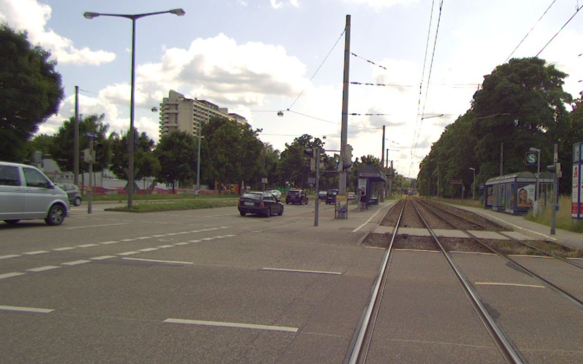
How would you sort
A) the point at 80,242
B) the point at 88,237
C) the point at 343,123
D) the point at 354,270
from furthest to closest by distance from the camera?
1. the point at 343,123
2. the point at 88,237
3. the point at 80,242
4. the point at 354,270

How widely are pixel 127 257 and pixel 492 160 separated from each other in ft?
192

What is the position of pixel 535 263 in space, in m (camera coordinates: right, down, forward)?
(5.41, 1.73, 9.59)

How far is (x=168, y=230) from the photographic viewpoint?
1468 cm

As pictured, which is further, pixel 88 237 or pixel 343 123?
pixel 343 123

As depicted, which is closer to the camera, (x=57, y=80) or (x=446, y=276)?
(x=446, y=276)

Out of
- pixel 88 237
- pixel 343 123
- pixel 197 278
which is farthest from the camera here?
pixel 343 123

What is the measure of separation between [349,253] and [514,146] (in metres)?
55.4

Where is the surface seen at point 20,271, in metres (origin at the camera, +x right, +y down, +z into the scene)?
(-4.13, 1.34, 7.58)

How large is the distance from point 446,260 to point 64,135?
5326 centimetres

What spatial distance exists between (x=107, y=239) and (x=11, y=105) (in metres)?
26.5

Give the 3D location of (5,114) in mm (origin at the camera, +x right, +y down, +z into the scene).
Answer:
(-19204, -4378, 34007)

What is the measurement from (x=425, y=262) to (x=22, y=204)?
1253cm

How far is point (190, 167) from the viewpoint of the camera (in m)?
76.4

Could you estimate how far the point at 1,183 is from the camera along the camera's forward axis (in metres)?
14.4

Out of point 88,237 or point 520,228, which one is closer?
point 88,237

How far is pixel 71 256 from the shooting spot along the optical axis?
9.15 metres

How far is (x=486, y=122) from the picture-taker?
57322 mm

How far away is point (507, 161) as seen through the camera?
5761cm

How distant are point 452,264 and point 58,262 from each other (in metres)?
7.42

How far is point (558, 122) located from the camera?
5893 centimetres

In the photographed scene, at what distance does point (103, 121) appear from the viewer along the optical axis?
46913mm

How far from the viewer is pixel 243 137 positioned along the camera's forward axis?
79705 millimetres
